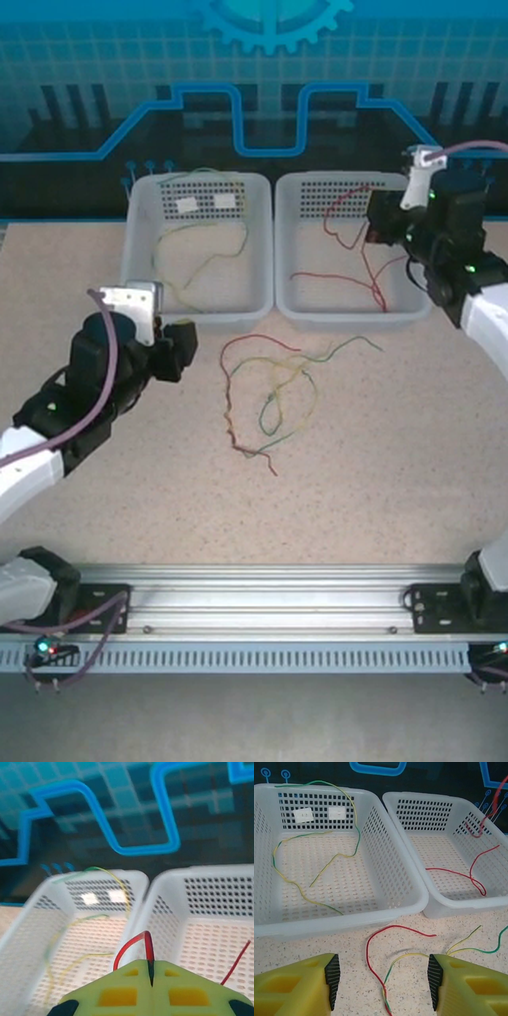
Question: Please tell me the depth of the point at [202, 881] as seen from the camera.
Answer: About 40.7cm.

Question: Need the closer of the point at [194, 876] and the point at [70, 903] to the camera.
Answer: The point at [194, 876] is nearer.

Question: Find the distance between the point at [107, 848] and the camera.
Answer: 46.0cm from the camera.

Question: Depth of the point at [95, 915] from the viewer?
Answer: I'd estimate 57.1cm.

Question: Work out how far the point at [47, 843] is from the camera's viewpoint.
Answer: About 50.8cm.

